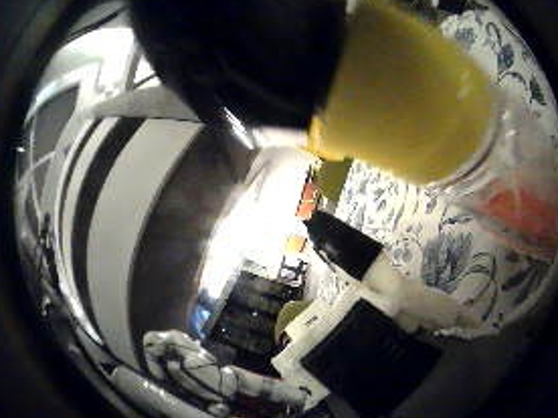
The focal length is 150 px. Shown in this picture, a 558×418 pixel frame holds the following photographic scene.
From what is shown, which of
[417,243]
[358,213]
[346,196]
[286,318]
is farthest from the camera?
[286,318]

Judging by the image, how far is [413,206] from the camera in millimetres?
209

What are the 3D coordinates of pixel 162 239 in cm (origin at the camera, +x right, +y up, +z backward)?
(-148.3, -40.6, -169.8)

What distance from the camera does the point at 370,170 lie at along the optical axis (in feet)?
1.433

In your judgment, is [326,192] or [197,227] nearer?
[326,192]

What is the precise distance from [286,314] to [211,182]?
7.085 ft

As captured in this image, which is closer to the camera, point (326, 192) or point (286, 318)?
point (286, 318)

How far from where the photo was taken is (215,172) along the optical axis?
2.399 m

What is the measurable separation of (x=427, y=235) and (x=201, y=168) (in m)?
2.371

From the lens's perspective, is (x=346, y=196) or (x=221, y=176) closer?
(x=346, y=196)

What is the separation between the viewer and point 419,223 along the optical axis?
18.6 cm

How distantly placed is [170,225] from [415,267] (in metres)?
2.279

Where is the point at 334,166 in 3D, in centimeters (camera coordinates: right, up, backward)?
(49.4, 37.7, -128.5)

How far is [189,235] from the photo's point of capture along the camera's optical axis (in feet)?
7.392

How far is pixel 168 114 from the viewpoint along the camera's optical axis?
5.680 feet

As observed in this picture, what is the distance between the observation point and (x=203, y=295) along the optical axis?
3.426 m

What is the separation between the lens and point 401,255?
211mm

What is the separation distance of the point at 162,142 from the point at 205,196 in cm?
104.1

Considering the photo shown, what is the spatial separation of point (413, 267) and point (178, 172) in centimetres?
210.3

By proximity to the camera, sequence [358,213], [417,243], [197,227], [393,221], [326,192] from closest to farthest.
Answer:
[417,243], [393,221], [358,213], [326,192], [197,227]

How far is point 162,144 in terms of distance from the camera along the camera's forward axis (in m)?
1.615

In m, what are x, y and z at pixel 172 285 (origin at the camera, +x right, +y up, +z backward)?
(-1.719, -1.251, -2.070)

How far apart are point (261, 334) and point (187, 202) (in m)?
3.352
